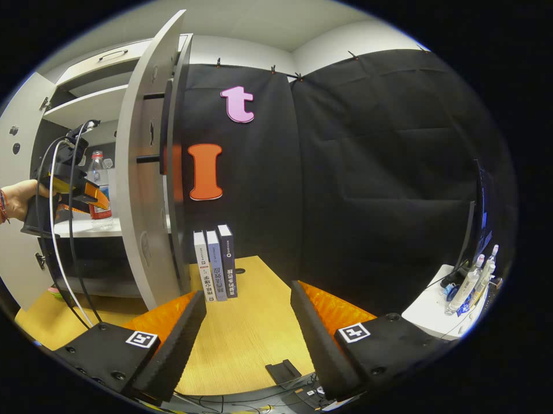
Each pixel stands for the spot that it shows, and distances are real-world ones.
measured distance point (289, 144) to point (363, 297) - 107.3 centimeters
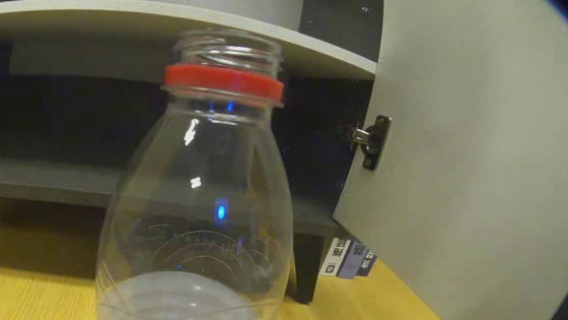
measured distance point (215, 168) to point (69, 248) - 35.5 centimeters
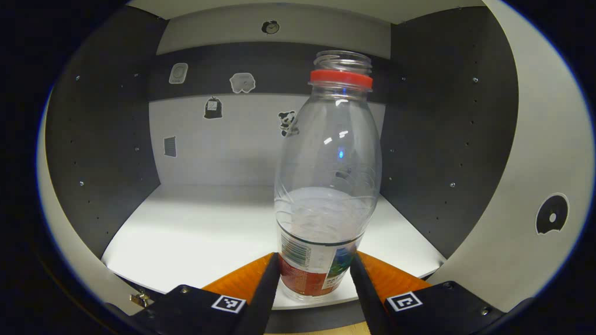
measured distance point (453, 170) to point (407, 122) - 13.9 centimeters
